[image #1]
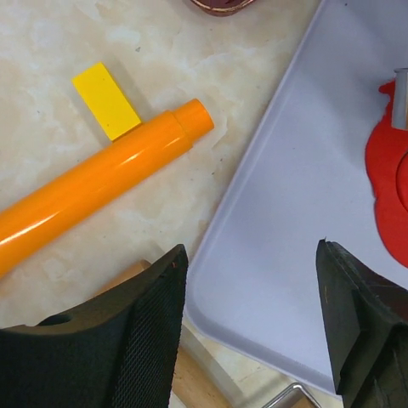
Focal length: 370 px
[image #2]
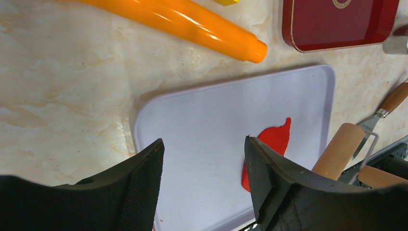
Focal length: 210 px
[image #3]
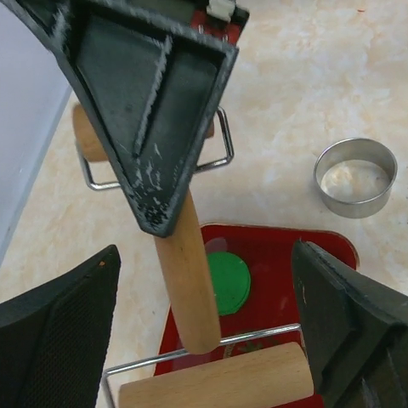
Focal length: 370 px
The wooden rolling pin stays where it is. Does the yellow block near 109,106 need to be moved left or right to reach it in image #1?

right

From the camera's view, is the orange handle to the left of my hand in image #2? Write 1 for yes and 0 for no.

1

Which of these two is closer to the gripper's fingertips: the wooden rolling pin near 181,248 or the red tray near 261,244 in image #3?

wooden rolling pin

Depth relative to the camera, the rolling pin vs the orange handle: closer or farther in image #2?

farther

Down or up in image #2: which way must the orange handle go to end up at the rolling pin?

down

